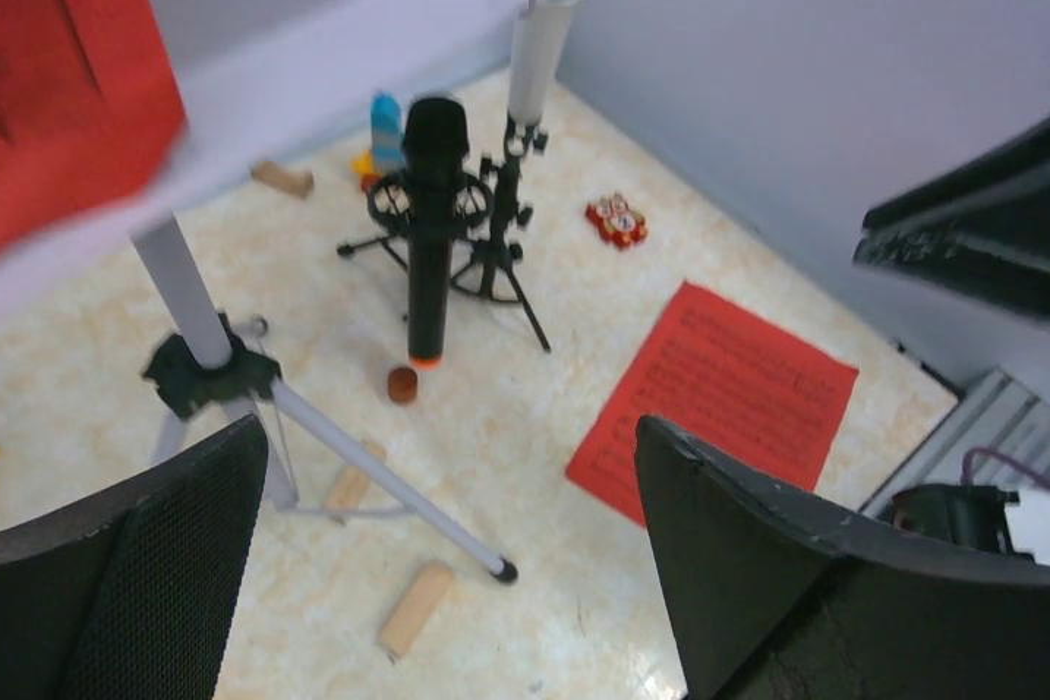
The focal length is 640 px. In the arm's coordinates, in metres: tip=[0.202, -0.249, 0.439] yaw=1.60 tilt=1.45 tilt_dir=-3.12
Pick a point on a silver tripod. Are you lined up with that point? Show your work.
Silver tripod: pixel (210, 337)
Spot straight below the gripper: (416, 665)
Offset right in the image ≈ -0.111 m
Offset up in the image ≈ 0.109 m
Image right, in the arm's axes = (cos(yaw), sin(yaw)) = (cos(1.60), sin(1.60)) = (-0.029, 1.000)
Image up, in the arm's axes = (-sin(yaw), cos(yaw)) = (-1.000, -0.029)
Move = offset right × image right + offset up × image up = -0.111 × (-0.029, 1.000) + 0.109 × (-1.000, -0.029) = (-0.106, -0.114) m
New position = tip + move = (0.202, -0.249) + (-0.106, -0.114) = (0.096, -0.363) m
Distance to move = √((-0.106)² + (-0.114)²) = 0.156 m
Lined up (within 0.02 m)? 0.156 ≥ 0.02, so no
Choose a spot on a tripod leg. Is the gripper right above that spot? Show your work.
Tripod leg: pixel (292, 406)
Spot straight below the gripper: (416, 665)
Offset right in the image ≈ -0.078 m
Offset up in the image ≈ 0.103 m
Image right, in the arm's axes = (cos(yaw), sin(yaw)) = (cos(1.60), sin(1.60)) = (-0.029, 1.000)
Image up, in the arm's axes = (-sin(yaw), cos(yaw)) = (-1.000, -0.029)
Move = offset right × image right + offset up × image up = -0.078 × (-0.029, 1.000) + 0.103 × (-1.000, -0.029) = (-0.101, -0.081) m
New position = tip + move = (0.202, -0.249) + (-0.101, -0.081) = (0.101, -0.330) m
Distance to move = √((-0.101)² + (-0.081)²) = 0.129 m
Lined up (within 0.02 m)? 0.129 ≥ 0.02, so no
